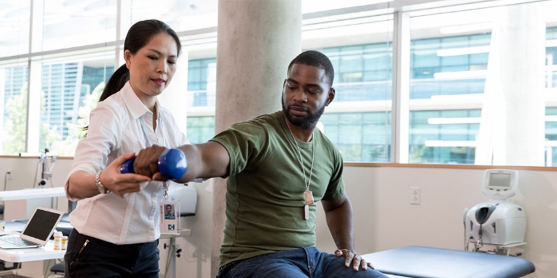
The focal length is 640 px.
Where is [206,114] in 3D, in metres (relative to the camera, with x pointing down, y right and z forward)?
(-0.22, -0.65, 5.84)

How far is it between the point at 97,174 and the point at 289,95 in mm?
764

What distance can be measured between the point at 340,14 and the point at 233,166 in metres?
3.32

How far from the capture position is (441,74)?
14.7 ft

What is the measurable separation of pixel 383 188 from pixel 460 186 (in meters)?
0.53

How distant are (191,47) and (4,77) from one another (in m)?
3.33

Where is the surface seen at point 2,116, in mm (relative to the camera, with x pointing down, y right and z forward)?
(-289, -3478, 8047)

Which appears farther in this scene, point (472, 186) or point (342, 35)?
point (342, 35)

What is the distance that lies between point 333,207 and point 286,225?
50 centimetres

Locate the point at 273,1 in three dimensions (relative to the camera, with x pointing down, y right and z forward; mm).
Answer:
(-908, -35, 4219)

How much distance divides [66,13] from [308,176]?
6.04 meters

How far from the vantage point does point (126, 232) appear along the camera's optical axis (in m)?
1.82

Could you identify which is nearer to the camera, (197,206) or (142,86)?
(142,86)

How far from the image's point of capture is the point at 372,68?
4.68 meters

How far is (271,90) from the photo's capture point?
13.9 feet

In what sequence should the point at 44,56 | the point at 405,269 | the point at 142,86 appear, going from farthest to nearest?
the point at 44,56
the point at 405,269
the point at 142,86

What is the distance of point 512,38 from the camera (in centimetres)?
418

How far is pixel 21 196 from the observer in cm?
453

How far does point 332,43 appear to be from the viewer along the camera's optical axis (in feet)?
16.3

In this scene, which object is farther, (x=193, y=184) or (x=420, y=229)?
(x=193, y=184)

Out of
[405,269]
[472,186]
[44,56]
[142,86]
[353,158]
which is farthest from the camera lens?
[44,56]

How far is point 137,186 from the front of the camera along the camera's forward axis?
1310 mm

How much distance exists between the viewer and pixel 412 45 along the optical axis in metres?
4.57
